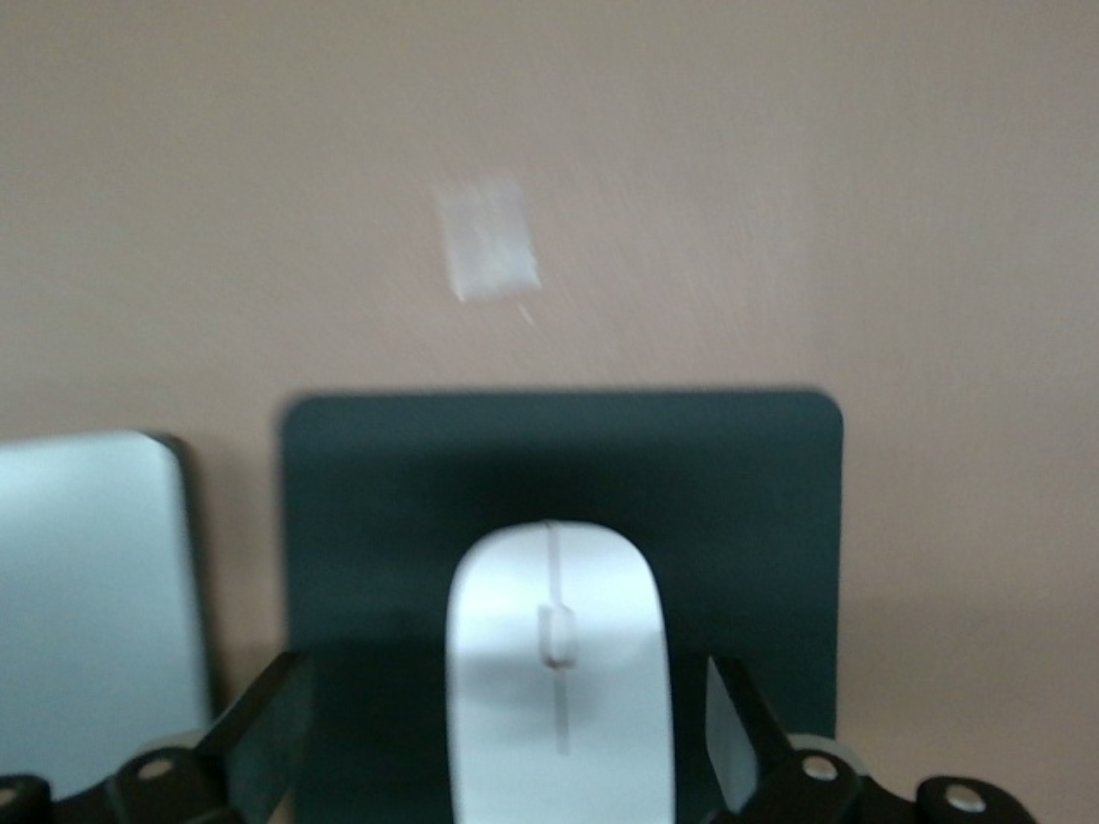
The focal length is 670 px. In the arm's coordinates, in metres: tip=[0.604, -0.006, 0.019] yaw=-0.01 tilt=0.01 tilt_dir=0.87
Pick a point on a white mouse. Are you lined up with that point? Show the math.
White mouse: at (558, 696)
Going straight down, the gripper lands at: (517, 638)
Gap right in the picture ≈ 0.012 m
Gap up in the picture ≈ -0.014 m
Picture right, in the arm's axes = (cos(yaw), sin(yaw)) = (cos(-0.01), sin(-0.01)) = (1.000, -0.010)
Picture up, in the arm's axes = (-sin(yaw), cos(yaw)) = (0.010, 1.000)
Move = gap right * picture right + gap up * picture up = 0.012 * (1.000, -0.010) + (-0.014) * (0.010, 1.000) = (0.012, -0.014) m
New position = tip + move = (0.604, -0.006) + (0.012, -0.014) = (0.616, -0.020) m
Distance to move = sqrt(0.012^2 + (-0.014)^2) = 0.018 m
Lined up (within 0.02 m)? 0.018 < 0.02, so yes
